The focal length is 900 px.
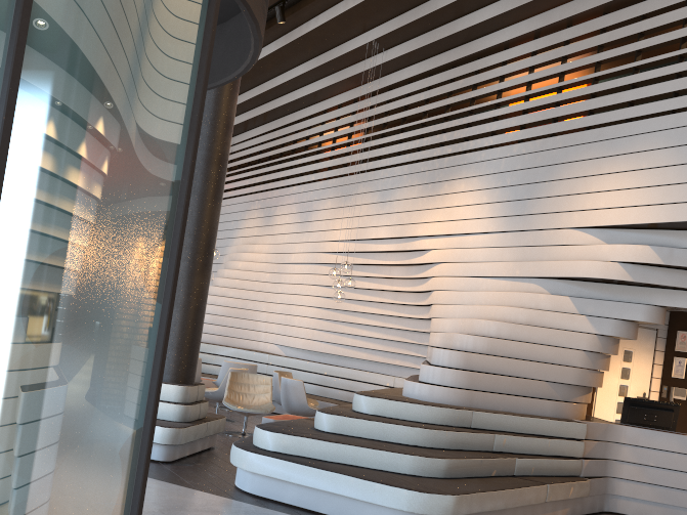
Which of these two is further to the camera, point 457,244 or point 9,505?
point 457,244

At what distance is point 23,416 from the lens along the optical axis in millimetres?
2161

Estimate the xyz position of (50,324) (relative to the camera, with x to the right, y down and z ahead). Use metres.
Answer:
(-0.70, 0.16, 2.21)

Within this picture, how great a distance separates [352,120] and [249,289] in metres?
3.94

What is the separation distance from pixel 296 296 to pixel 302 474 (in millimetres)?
8362

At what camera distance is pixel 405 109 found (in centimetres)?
1333

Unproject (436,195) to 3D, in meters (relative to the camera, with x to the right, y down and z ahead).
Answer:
(1.24, -0.83, 11.95)

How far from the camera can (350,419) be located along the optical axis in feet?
26.0

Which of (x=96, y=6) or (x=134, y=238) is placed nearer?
(x=96, y=6)

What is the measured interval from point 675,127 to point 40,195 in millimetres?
7297

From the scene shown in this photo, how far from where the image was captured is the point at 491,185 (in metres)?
10.8

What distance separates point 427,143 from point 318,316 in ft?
12.5

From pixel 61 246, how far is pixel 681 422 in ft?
34.4

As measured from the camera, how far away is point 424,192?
12.2 m

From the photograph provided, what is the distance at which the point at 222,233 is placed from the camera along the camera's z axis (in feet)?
63.9

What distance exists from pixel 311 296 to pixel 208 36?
12.4 m

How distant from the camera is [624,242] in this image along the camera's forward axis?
29.1 ft

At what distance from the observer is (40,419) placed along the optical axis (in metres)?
2.20

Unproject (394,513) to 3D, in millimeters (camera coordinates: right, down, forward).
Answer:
(387, 1940, 6747)

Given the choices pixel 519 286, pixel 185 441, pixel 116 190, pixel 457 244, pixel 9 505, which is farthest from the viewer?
pixel 457 244

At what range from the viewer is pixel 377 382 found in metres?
13.7

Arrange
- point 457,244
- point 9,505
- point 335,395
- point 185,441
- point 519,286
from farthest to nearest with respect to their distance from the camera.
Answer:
point 335,395 > point 457,244 > point 519,286 > point 185,441 > point 9,505

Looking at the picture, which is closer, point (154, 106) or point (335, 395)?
point (154, 106)
